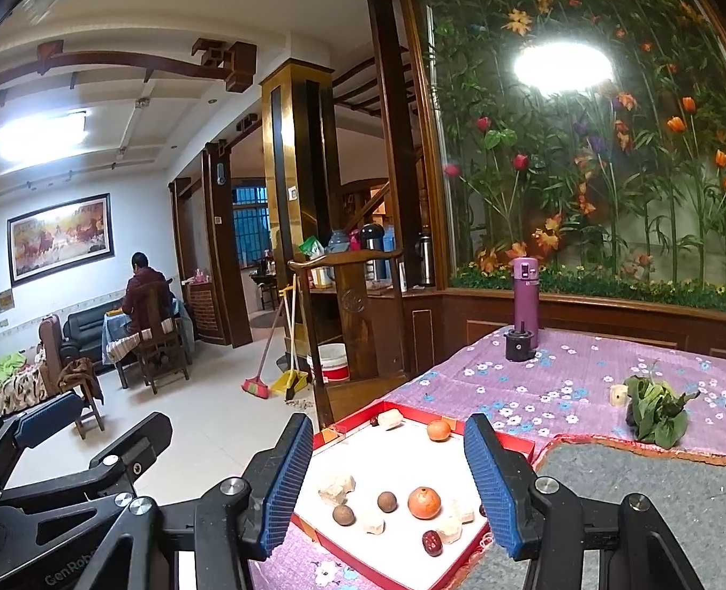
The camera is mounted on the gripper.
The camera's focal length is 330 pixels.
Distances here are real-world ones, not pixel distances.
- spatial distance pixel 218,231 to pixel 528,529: 402 cm
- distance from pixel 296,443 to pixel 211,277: 412 cm
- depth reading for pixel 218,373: 290 cm
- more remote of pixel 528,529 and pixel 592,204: Pixel 592,204
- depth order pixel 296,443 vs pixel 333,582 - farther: Pixel 333,582
